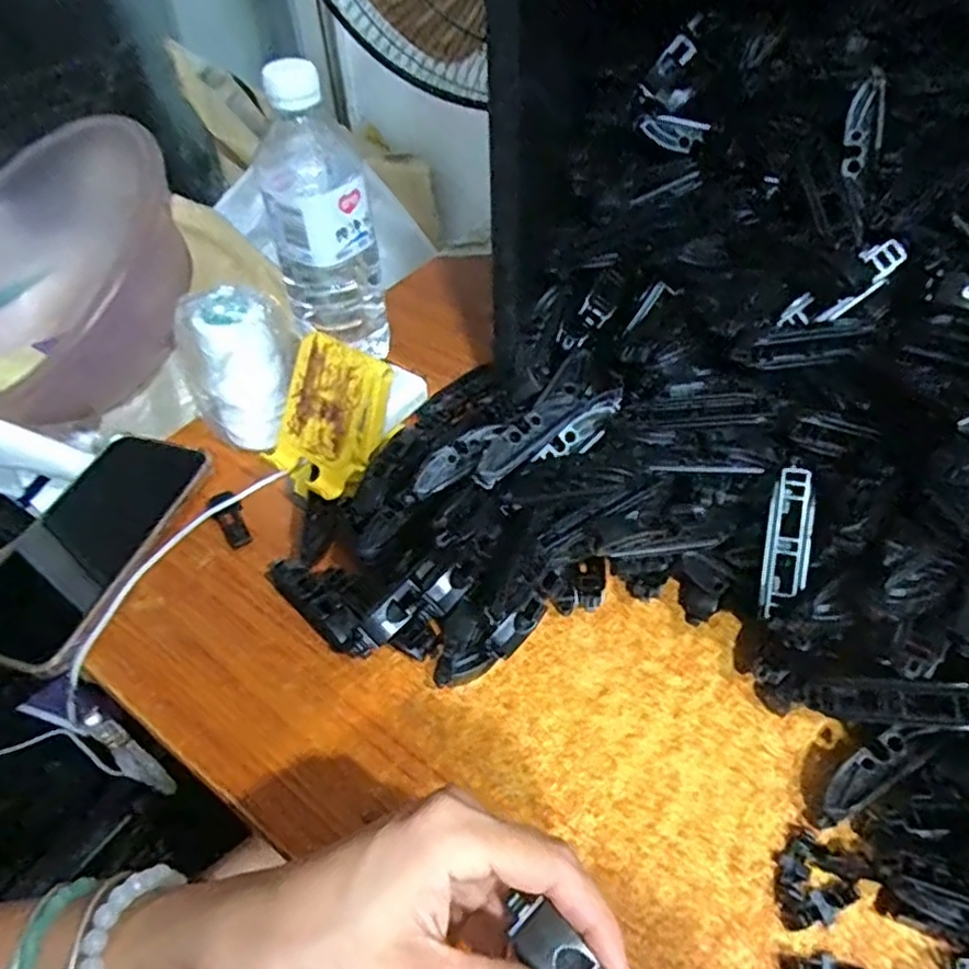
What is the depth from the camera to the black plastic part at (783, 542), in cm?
34.1
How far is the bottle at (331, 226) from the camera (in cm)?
48.3
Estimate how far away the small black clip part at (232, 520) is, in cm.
44.4
